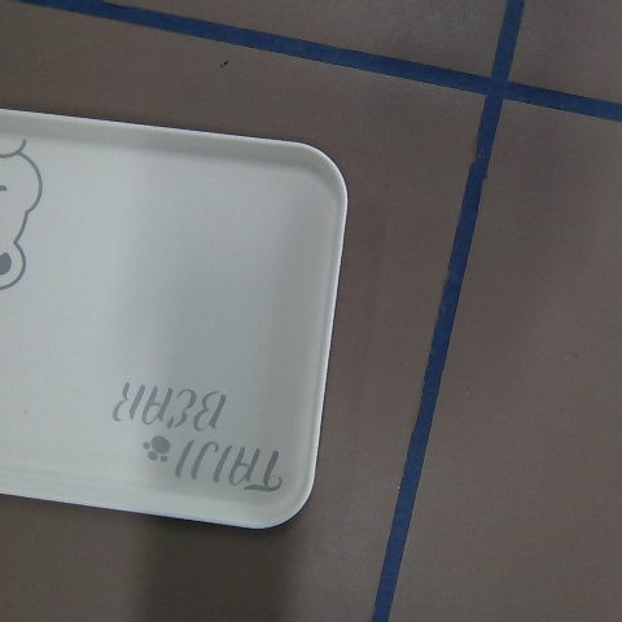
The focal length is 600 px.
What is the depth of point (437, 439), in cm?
35.5
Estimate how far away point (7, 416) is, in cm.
35.9
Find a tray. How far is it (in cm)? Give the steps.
Location: (143, 271)
Opposite edges: (106, 507), (149, 127)
Size in the image = √((149 - 106)² + (507 - 127)²) = 382 px
Real size ≈ 22.6 cm
Depth = focal length × real size / size in the image = 600 × 22.6 / 382 = 35.5 cm
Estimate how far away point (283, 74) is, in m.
0.352
